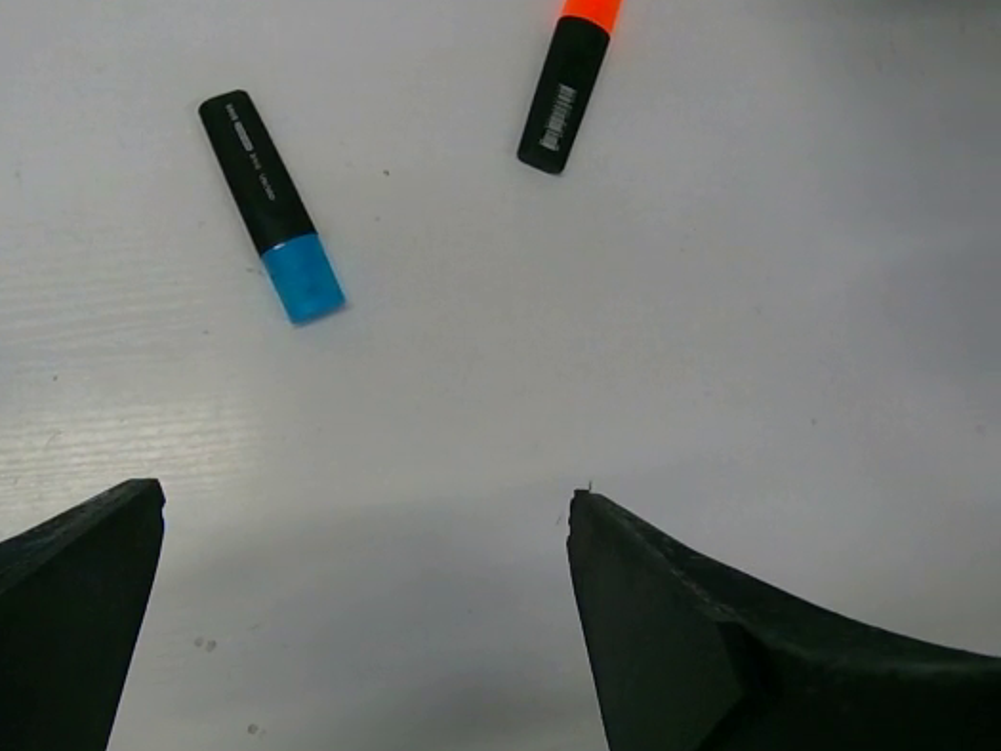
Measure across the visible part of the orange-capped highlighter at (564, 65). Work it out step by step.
Real size ≈ 2.5 cm
Edges: (546, 59), (595, 76)
Size in the image = √((595 - 546)² + (76 - 59)²) = 52 px
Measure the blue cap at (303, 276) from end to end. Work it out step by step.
Real size ≈ 3.4 cm
Edges: (287, 242), (321, 315)
Size in the image = √((321 - 287)² + (315 - 242)²) = 81 px
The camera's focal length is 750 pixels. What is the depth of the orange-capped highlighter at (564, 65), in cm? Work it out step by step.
Distance from the camera = focal length · real size / size in the image = 750 · 2.5 / 52 = 36.1 cm
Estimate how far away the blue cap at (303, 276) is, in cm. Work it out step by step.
Distance from the camera = focal length · real size / size in the image = 750 · 3.4 / 81 = 31.5 cm
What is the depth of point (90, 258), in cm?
31.5
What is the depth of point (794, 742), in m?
0.065
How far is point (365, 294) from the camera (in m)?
0.337
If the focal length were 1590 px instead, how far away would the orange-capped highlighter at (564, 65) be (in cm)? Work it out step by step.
Distance from the camera = focal length · real size / size in the image = 1590 · 2.5 / 52 = 76.4 cm
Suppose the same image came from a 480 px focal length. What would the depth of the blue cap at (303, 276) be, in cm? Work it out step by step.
Distance from the camera = focal length · real size / size in the image = 480 · 3.4 / 81 = 20.1 cm
